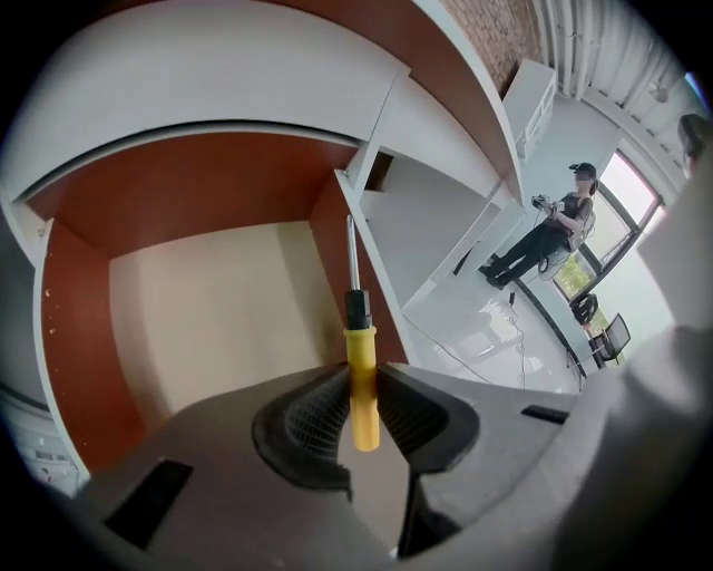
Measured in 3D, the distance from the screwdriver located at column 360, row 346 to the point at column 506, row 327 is 206.3 cm.
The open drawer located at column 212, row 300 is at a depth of 14.2 cm.
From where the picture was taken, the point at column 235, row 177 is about 11.4 cm away.
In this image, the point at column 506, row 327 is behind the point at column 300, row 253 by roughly 117.5 cm.
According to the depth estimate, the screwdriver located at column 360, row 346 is 10.4 cm from the camera.
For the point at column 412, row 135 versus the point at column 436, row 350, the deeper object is the point at column 436, row 350.
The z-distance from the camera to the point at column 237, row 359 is 13.9 cm.
